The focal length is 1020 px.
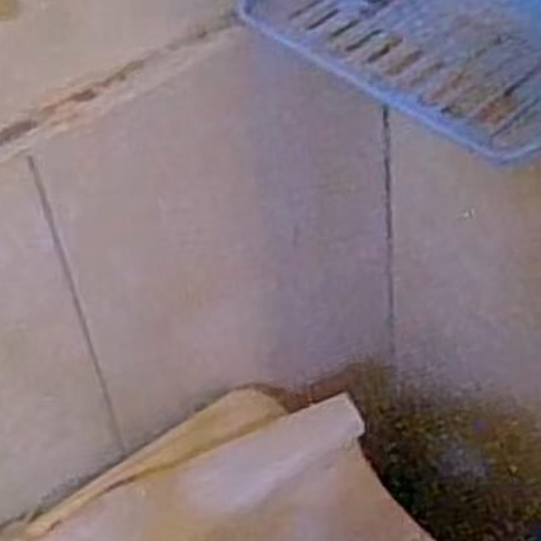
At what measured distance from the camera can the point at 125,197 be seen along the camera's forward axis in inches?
23.14

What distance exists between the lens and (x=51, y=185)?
55.6cm

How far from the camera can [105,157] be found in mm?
571

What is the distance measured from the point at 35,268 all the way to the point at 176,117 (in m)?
0.12

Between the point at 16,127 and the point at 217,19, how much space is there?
128mm

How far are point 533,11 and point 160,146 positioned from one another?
0.720ft

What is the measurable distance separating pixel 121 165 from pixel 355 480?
0.780 feet

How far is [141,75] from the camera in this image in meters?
0.56

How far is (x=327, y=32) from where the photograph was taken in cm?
57.5

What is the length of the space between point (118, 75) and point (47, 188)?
0.07m

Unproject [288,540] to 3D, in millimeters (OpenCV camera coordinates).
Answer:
(11, 161, 624)

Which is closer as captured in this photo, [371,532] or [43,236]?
[43,236]

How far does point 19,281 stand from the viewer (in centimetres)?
56.7

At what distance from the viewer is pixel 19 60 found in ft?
1.69

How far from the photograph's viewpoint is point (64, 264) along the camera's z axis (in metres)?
0.58

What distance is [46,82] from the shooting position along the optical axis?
0.53 metres

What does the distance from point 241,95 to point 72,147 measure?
0.353 feet

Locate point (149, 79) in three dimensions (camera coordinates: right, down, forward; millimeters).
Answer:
(-68, -107, 568)

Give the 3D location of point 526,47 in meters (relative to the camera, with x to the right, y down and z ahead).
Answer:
(0.135, -0.118, 0.534)
